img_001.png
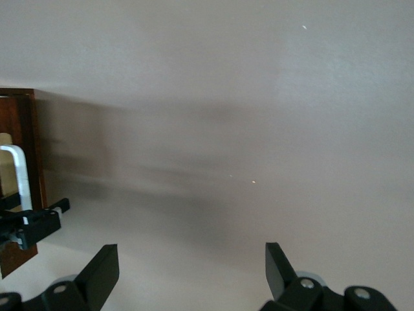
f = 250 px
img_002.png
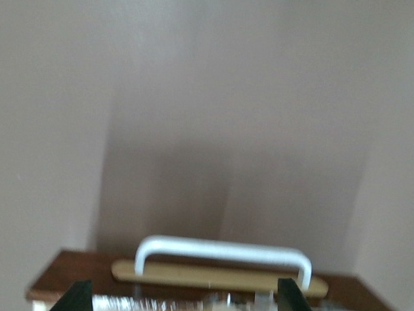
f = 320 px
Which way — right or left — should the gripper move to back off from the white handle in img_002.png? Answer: left
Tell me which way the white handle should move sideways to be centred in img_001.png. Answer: right
